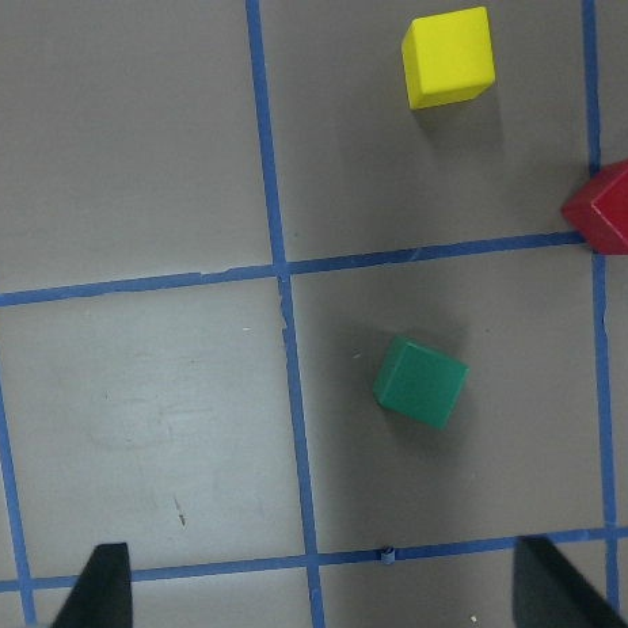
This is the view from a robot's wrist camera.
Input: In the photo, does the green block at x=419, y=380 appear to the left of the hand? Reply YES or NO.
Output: NO
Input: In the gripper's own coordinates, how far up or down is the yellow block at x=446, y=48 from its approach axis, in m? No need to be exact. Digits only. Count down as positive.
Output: -0.21
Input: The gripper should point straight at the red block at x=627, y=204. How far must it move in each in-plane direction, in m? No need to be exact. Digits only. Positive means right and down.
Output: [+0.23, -0.11]
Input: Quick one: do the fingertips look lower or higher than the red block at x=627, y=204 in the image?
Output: lower
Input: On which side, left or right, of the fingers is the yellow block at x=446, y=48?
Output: right
